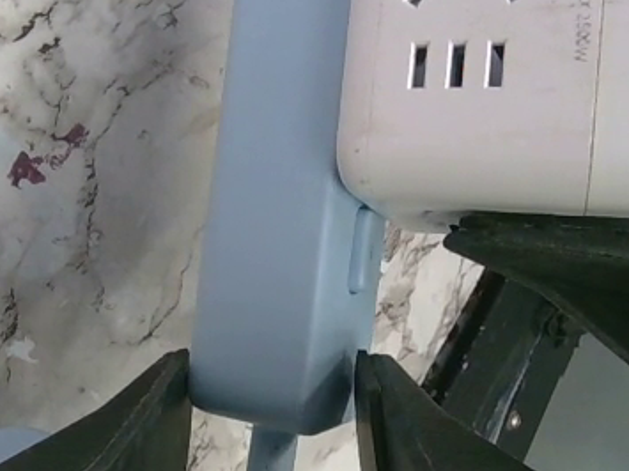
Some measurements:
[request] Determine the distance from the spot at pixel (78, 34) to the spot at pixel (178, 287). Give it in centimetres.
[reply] 7.9 cm
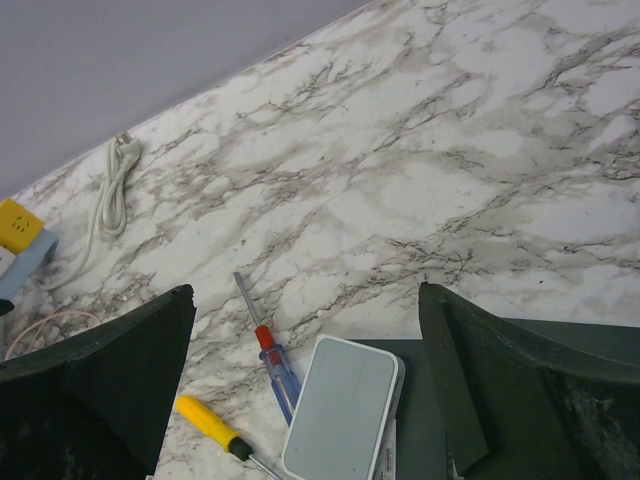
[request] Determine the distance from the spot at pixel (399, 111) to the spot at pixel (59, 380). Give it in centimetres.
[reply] 41.5 cm
